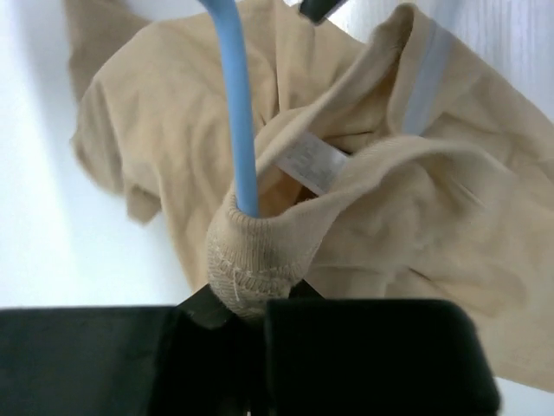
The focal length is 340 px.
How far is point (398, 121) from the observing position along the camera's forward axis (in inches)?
8.03

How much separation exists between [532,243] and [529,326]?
63 millimetres

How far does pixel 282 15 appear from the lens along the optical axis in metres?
0.21

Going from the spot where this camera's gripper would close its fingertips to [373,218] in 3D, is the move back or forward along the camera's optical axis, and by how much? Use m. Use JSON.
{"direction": "forward", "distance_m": 0.049}

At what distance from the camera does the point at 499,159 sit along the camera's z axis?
8.63 inches

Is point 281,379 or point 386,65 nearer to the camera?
point 281,379

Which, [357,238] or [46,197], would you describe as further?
[46,197]

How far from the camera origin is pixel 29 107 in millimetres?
303

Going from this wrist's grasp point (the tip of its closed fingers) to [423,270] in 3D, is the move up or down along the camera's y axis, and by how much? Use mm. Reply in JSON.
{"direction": "down", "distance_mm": 25}

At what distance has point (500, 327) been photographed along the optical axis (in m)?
0.25

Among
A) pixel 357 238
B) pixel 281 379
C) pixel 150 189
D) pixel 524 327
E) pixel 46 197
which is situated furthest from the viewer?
pixel 46 197

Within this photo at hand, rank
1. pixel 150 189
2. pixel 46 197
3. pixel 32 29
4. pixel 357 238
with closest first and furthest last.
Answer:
pixel 357 238
pixel 150 189
pixel 32 29
pixel 46 197

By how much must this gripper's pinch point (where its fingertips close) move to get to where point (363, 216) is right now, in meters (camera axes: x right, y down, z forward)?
(0.055, -0.014, 0.046)

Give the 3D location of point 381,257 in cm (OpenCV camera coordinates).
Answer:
(6.3, 3.1, 21.1)

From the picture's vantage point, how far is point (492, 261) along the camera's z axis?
23.5cm

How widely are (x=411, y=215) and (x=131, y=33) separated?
9.65 inches

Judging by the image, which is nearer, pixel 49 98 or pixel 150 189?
pixel 150 189

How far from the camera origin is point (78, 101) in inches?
10.63

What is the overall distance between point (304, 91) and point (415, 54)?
70mm

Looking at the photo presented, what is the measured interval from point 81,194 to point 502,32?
357mm

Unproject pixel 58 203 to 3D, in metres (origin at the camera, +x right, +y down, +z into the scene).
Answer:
(-0.210, -0.005, 0.318)

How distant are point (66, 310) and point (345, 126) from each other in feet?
0.64

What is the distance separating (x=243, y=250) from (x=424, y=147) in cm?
13.4

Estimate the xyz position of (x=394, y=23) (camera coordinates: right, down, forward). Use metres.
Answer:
(0.070, -0.114, 0.207)

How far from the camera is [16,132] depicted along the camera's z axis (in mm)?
311

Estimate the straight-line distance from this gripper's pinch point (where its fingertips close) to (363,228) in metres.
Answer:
0.07

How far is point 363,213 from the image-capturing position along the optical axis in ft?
0.64
